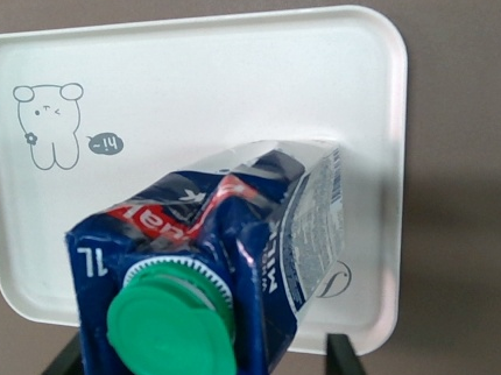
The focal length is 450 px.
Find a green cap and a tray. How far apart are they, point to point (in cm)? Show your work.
Green cap: at (169, 319), depth ≈ 10.2 cm
Tray: at (135, 100), depth ≈ 30.9 cm
Difference across the image ≈ 10.7 cm
Depth difference = 30.9 - 10.2 = 20.7 cm
Total distance = √(difference across the image² + depth difference²) = √(10.7² + 20.7²) = 23.3 cm
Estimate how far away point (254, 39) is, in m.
0.280
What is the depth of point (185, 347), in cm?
10.3
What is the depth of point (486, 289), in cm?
27.5
